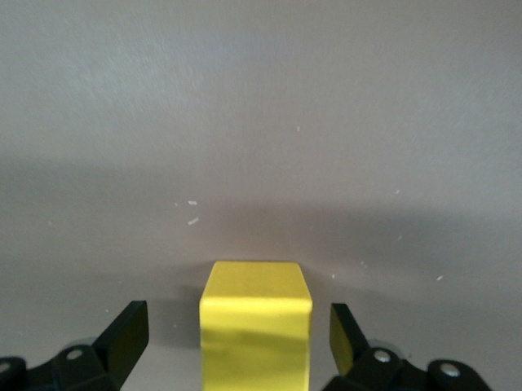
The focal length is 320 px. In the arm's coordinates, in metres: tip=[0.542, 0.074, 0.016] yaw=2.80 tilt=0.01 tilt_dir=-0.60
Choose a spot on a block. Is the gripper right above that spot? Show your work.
Block: pixel (256, 303)
Going straight down, the gripper lands at: (242, 311)
Gap right in the picture ≈ 0.009 m
Gap up in the picture ≈ 0.015 m
Picture right, in the arm's axes = (cos(yaw), sin(yaw)) = (cos(2.80), sin(2.80)) = (-0.942, 0.335)
Picture up, in the arm's axes = (-sin(yaw), cos(yaw)) = (-0.335, -0.942)
Move = gap right · picture right + gap up · picture up = 0.009 · (-0.942, 0.335) + 0.015 · (-0.335, -0.942) = (-0.014, -0.011) m
Goal = tip + move = (0.542, 0.074) + (-0.014, -0.011) = (0.528, 0.063) m
Distance to move = √((-0.014)² + (-0.011)²) = 0.018 m
Lined up (within 0.02 m)? 0.018 < 0.02, so yes
